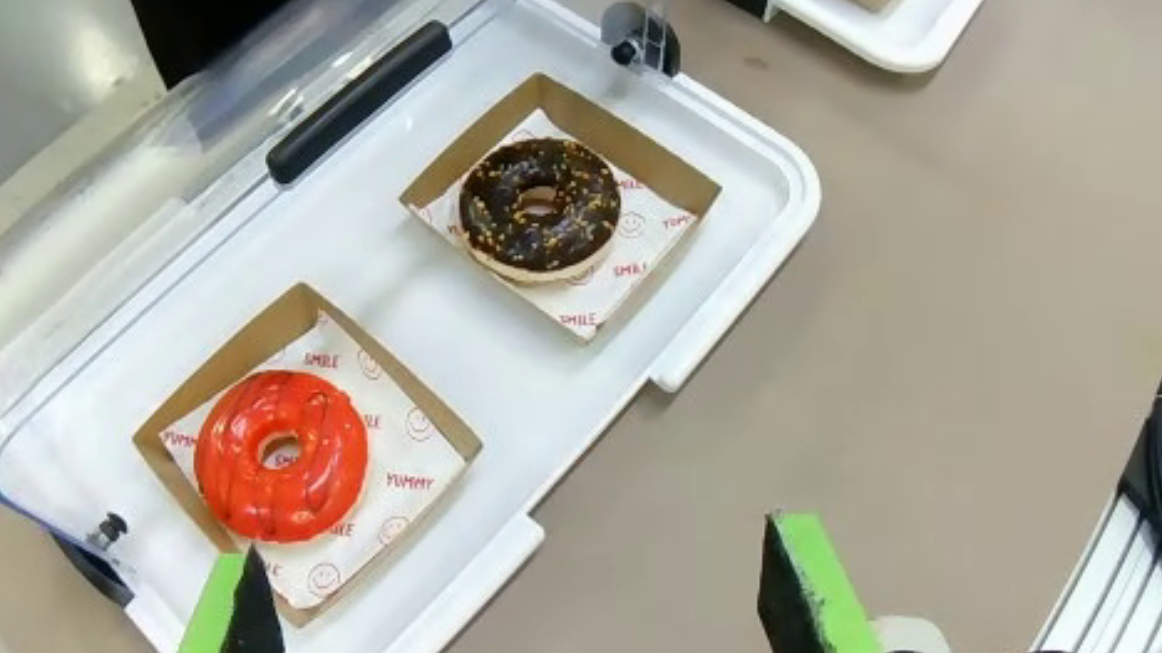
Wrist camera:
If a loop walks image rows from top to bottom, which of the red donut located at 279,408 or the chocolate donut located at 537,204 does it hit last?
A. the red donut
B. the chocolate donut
A
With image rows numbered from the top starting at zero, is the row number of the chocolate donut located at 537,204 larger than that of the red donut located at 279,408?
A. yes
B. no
B
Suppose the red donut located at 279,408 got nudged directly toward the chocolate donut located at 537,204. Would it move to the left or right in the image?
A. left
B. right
B
